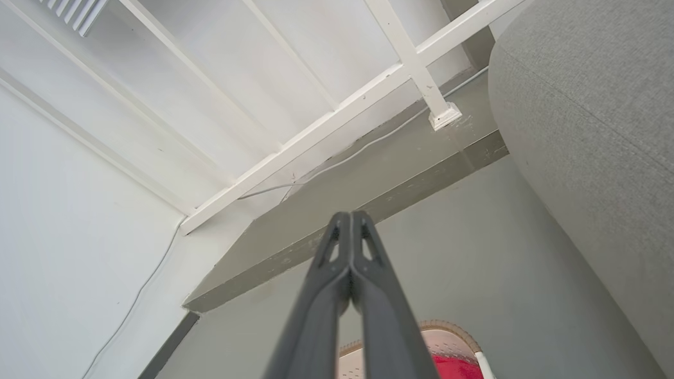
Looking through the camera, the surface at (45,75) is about 31.1 in away.
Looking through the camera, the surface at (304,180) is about 43.5 in away.
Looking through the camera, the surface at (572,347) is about 15.4 in away.
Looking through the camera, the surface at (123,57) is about 35.0 in away.
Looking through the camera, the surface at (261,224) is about 42.6 in away.
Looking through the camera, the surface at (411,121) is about 34.7 in away.
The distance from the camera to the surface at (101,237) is 35.4 in.
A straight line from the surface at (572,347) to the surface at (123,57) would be 46.9 in long.
